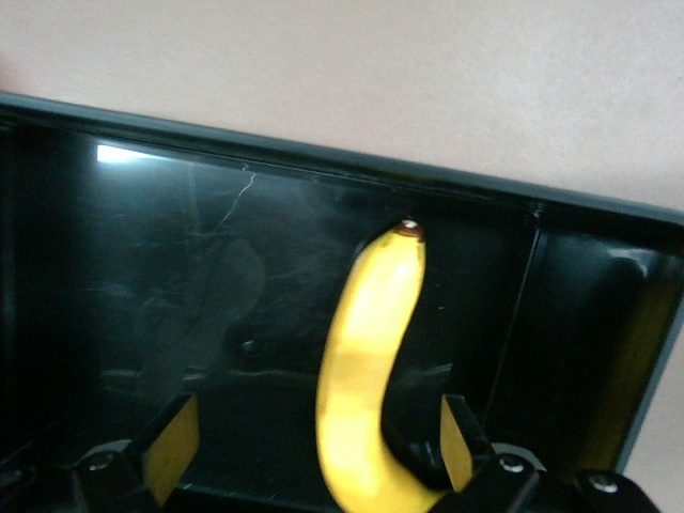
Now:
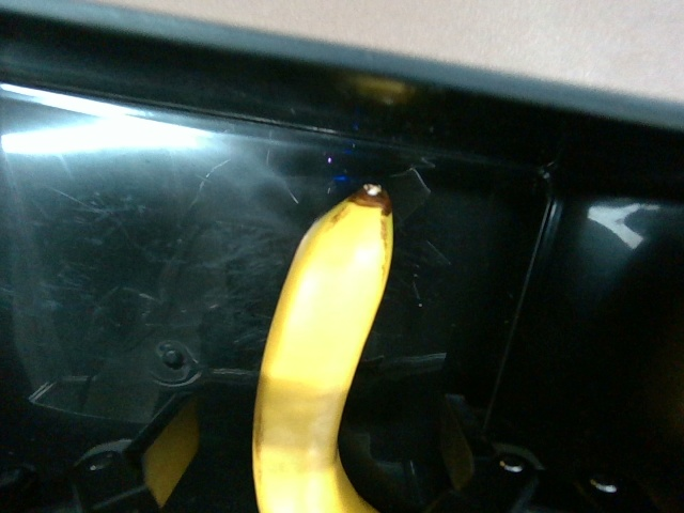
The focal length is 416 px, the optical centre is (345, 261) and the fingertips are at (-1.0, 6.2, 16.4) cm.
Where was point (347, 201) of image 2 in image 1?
[392, 232]
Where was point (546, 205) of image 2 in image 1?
[535, 235]
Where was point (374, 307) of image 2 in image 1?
[411, 308]
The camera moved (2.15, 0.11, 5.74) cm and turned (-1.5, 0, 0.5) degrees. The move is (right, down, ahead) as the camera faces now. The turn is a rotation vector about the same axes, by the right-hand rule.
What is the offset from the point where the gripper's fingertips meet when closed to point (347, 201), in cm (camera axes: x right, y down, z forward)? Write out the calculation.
In image 1: (392, 232)
Lens distortion: small
With the camera's turn undone = (392, 232) rotated by (1.5, 0, -0.5) degrees = (392, 221)
Disparity in x = 392 - 347 = 45 px
Pixels from centre = 392 - 345 = 47 px
Depth = (focal length * move right - pixels from centre * move ahead) / disparity = (416 * 2.15 - 47 * 5.74) / 45 = (894.4 - 269.78) / 45 = 624.62 / 45 = 13.9 cm
Right of the camera = (x - centre x) * depth / focal length = (347 - 345) * 13.9 / 416 = 0.1 cm
Down from the camera = (y - centre y) * depth / focal length = (201 - 261) * 13.9 / 416 = -2.0 cm
Offset = (right, down, depth) - fingertips = (0.1, -2.0, 13.9) - (-1.0, 6.2, 16.4) = (1.1, -8.2, -2.5) cm
If I closed now, would that point be between the fingertips? no
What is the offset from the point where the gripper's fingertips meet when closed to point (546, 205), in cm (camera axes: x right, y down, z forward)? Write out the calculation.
In image 1: (535, 235)
Lens distortion: small
With the camera's turn undone = (535, 235) rotated by (1.5, 0, -0.5) degrees = (535, 222)
Disparity in y = 222 - 205 = 17 px
Pixels from centre = 222 - 261 = -39 px
Depth = (focal length * move down - pixels from centre * move ahead) / disparity = (416 * 0.11 - (-39) * 5.74) / 17 = (45.76 - (-223.86)) / 17 = 269.62 / 17 = 15.9 cm
Right of the camera = (x - centre x) * depth / focal length = (546 - 345) * 15.9 / 416 = 7.7 cm
Down from the camera = (y - centre y) * depth / focal length = (205 - 261) * 15.9 / 416 = -2.1 cm
Offset = (right, down, depth) - fingertips = (7.7, -2.1, 15.9) - (-1.0, 6.2, 16.4) = (8.7, -8.3, -0.5) cm
If I closed now, would that point be between the fingertips? no
